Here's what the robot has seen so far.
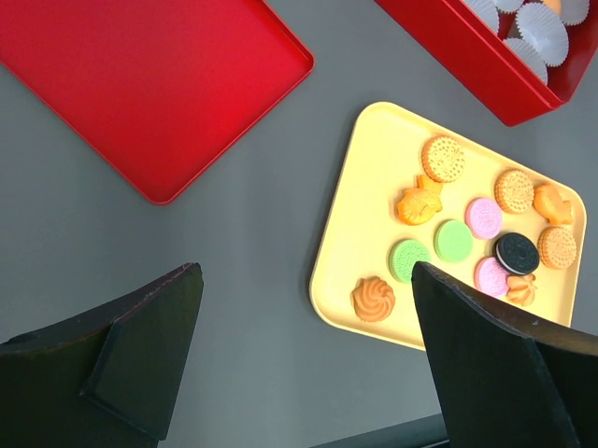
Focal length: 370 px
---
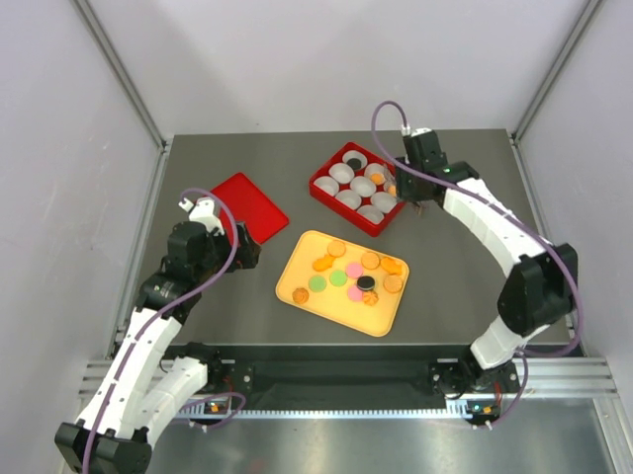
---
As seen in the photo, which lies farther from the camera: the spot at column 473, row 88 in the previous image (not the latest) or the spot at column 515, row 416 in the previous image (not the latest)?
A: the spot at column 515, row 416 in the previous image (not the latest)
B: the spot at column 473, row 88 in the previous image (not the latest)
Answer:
B
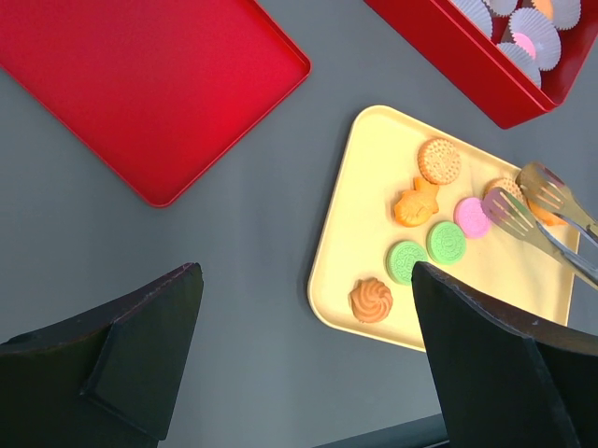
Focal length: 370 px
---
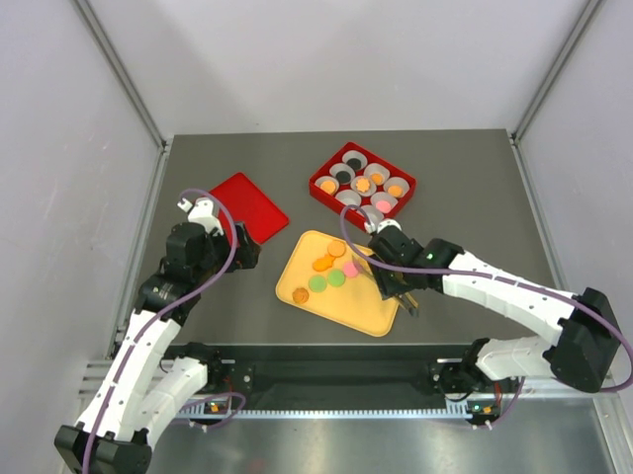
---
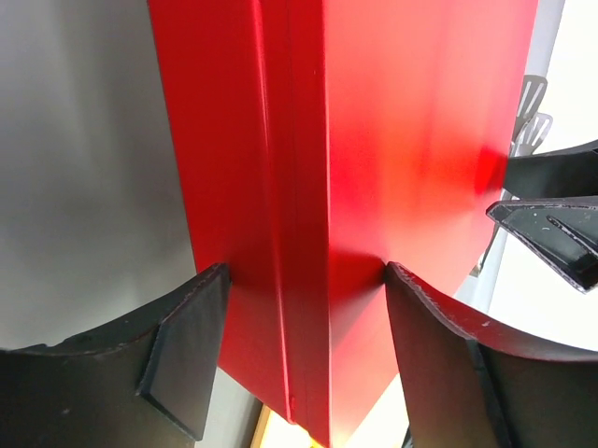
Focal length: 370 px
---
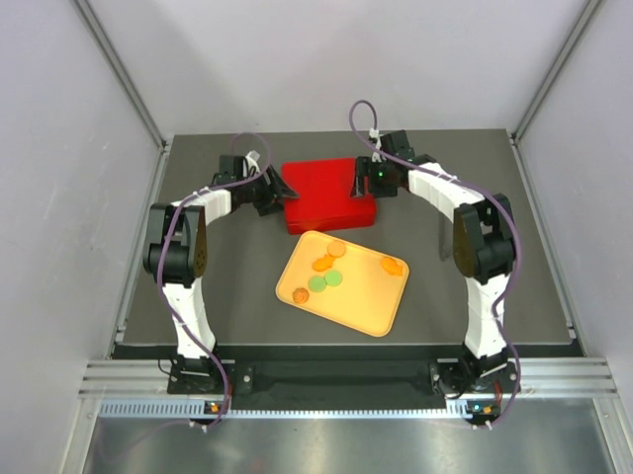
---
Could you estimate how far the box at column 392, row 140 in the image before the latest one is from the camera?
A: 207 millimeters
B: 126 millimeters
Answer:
B
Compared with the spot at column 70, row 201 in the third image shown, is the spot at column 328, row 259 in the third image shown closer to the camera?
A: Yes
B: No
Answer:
B
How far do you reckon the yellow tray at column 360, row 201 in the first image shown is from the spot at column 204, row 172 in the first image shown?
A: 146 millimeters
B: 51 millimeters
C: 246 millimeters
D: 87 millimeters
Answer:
A
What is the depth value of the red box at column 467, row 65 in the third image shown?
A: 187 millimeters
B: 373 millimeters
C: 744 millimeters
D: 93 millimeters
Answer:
B
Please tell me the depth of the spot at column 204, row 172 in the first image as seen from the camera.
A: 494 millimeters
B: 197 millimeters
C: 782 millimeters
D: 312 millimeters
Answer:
D
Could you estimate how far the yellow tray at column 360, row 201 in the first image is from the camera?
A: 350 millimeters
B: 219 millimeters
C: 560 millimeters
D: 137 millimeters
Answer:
A
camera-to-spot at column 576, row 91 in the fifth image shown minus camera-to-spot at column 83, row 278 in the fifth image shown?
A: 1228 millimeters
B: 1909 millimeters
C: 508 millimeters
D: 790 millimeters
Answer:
C
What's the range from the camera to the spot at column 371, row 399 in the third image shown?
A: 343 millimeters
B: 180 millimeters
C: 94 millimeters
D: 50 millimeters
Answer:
A
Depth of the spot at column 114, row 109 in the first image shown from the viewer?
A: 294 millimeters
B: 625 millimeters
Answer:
A
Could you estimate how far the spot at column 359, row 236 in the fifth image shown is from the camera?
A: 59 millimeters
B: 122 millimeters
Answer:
B
